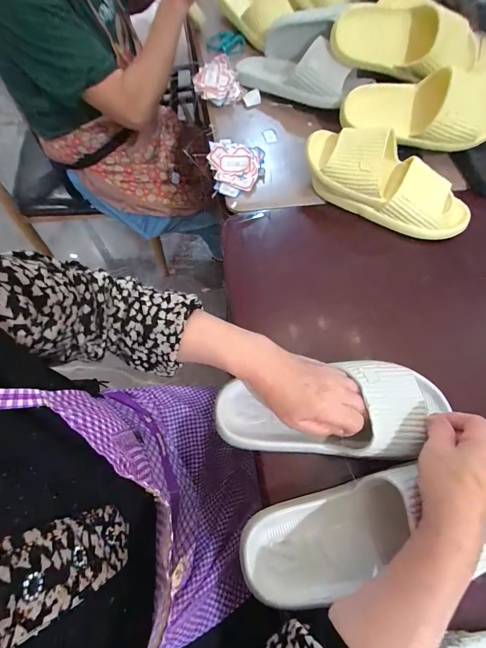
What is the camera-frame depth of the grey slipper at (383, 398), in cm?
35.6
